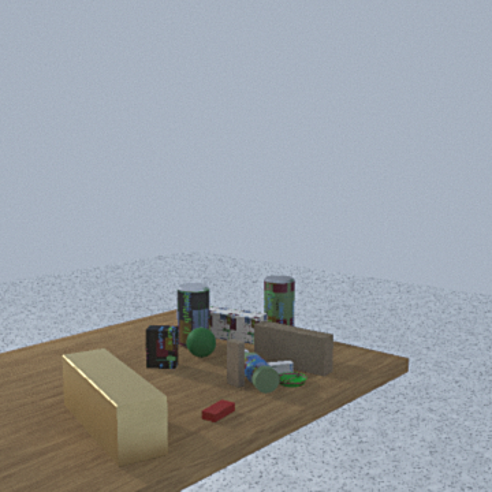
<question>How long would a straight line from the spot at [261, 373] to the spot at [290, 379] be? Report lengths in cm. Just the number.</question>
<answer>8.7</answer>
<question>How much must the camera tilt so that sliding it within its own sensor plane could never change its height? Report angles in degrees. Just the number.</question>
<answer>81</answer>
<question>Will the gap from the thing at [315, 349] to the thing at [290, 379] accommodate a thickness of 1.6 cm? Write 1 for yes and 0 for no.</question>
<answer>1</answer>
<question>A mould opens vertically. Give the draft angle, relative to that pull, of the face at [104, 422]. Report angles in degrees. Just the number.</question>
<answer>0</answer>
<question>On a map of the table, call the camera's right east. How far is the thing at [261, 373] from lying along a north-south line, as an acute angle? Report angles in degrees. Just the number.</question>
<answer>19</answer>
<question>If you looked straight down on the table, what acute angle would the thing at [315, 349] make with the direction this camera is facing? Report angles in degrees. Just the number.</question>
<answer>54</answer>
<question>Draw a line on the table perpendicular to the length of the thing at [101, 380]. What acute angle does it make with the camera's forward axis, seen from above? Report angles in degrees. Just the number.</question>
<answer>59</answer>
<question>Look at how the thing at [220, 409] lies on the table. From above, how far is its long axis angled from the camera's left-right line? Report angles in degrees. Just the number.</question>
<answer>57</answer>
